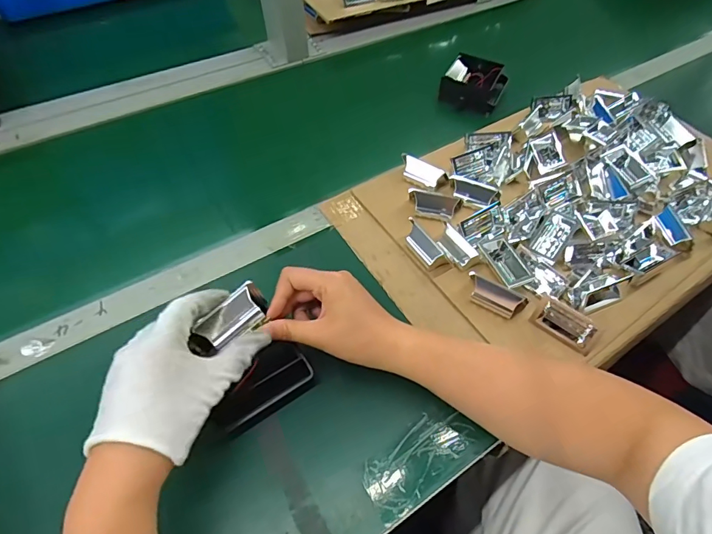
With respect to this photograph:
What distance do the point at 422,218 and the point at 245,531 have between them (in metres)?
0.355

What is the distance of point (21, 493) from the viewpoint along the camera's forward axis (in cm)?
37.4

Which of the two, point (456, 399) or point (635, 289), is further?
point (635, 289)

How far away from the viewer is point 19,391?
0.421m

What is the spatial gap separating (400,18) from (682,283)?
714 mm

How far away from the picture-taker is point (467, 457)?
14.39 inches

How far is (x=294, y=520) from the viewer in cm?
34.8

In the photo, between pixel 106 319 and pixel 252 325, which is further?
pixel 106 319

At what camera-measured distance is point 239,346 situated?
34.4 centimetres

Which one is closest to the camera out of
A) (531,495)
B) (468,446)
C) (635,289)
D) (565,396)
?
(565,396)

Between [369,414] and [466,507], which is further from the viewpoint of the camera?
[466,507]

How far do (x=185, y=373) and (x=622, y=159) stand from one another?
58.9cm

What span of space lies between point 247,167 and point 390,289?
0.707 m

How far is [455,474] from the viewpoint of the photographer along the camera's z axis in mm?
359

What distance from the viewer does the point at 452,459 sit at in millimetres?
364

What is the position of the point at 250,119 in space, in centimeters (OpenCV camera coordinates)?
(-23.2, -33.1, 99.3)

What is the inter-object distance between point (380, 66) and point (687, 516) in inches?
34.48

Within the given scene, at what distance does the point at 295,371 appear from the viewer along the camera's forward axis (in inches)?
15.70

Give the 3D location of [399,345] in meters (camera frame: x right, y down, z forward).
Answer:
(0.038, 0.066, 0.360)

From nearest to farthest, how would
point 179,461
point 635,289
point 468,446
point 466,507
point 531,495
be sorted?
point 179,461 < point 468,446 < point 635,289 < point 531,495 < point 466,507

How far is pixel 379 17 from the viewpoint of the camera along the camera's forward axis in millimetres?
843

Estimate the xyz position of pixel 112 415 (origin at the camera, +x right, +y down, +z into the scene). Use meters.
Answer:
(-0.157, 0.097, 0.299)

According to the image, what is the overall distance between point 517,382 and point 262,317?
8.72 inches
